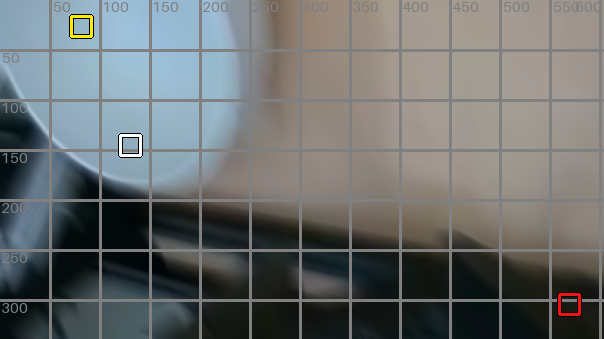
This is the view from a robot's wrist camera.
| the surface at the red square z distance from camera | 0.074 m |
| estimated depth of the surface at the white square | 0.307 m |
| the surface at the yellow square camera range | 0.312 m |
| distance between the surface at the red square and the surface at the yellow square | 0.303 m |
